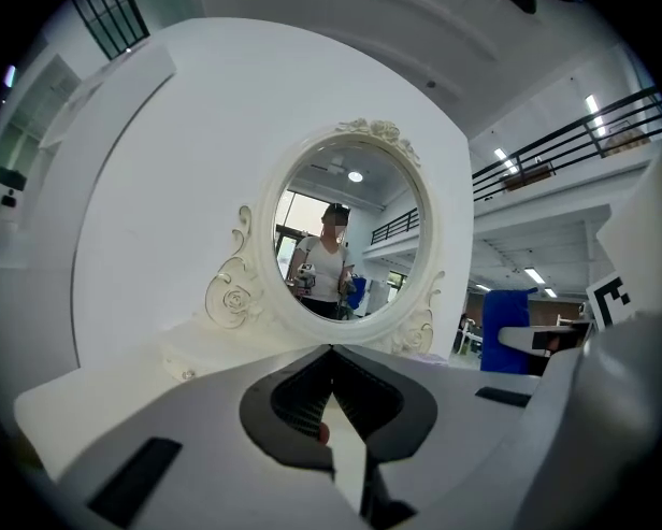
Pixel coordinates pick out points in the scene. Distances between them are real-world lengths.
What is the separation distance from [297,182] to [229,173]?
0.607 ft

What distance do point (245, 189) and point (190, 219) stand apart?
164 mm

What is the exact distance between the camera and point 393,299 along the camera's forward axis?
17.61 inches

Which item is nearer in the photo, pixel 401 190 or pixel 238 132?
pixel 238 132

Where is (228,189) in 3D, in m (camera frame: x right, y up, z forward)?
(-0.259, 0.191, 0.350)

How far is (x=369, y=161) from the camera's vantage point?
0.476 meters

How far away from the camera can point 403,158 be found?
1.494 ft

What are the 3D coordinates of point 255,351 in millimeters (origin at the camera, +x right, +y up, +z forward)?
(-187, -213, 353)

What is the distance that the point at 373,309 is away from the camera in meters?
0.440

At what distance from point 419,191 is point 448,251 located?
0.746 ft

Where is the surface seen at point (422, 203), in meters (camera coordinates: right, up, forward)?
(0.303, 0.202, 0.476)

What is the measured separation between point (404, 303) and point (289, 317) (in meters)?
0.311

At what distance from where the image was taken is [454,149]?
1.841 feet

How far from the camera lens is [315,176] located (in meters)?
0.443

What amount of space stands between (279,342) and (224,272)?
0.723ft

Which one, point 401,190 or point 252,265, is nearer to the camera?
point 252,265

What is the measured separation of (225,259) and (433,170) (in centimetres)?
73.5

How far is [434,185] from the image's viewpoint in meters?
0.488

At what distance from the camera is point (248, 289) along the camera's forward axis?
14.12 inches

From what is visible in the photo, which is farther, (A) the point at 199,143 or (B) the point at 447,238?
(B) the point at 447,238

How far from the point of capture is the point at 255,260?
0.362 m
